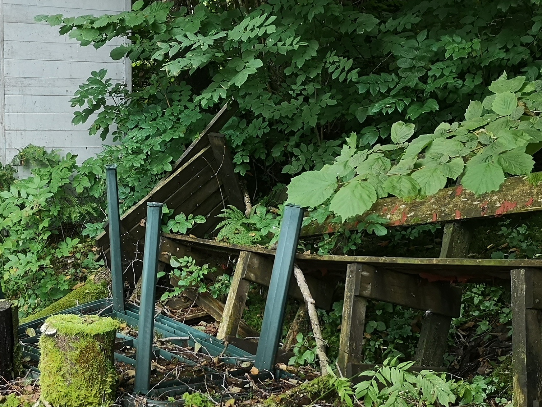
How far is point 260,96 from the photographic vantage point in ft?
24.3

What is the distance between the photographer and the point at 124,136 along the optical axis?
8011 millimetres

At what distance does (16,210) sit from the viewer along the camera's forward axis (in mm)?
7033

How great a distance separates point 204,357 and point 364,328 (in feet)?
4.04

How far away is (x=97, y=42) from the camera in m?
7.57

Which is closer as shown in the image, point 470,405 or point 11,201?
point 470,405

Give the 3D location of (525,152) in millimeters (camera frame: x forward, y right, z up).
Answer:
(2570, 782, 151)

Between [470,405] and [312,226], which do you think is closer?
[470,405]

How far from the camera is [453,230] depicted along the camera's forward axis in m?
5.45

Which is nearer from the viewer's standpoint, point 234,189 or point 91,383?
point 91,383

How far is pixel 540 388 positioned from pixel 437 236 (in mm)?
3169

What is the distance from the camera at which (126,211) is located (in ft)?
24.1

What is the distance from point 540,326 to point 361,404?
1.11m

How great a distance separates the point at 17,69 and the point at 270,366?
226 inches

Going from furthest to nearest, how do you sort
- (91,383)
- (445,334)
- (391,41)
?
(391,41) > (445,334) > (91,383)

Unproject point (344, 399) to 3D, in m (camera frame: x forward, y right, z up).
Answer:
(4.79, 0.44, -1.18)

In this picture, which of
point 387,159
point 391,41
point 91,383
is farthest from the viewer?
point 391,41

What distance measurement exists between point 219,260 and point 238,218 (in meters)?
0.66

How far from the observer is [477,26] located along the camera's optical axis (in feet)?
22.7

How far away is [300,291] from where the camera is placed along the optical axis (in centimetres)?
592

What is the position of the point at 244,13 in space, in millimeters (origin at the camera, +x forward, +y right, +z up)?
(7833, -269, 1805)

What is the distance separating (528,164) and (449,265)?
237 cm

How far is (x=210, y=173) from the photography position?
754 cm
